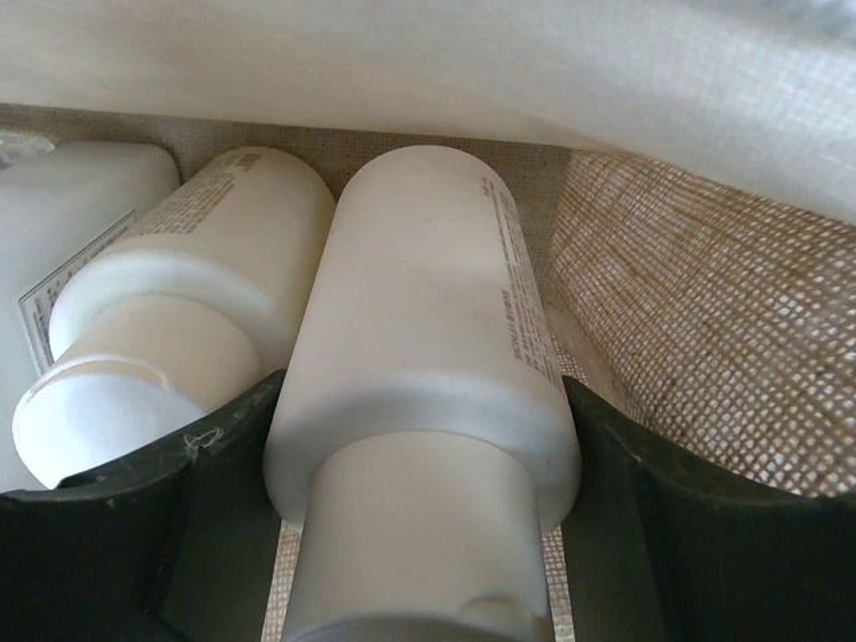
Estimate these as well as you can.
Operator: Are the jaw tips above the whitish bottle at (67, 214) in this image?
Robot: no
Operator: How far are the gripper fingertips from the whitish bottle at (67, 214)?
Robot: around 11.7 cm
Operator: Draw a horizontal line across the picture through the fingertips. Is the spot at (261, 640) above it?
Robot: no
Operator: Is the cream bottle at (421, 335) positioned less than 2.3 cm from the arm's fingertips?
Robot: no
